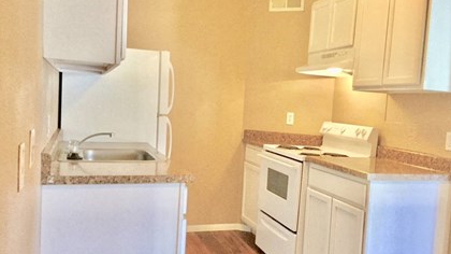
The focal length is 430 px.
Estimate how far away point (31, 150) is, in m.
1.281
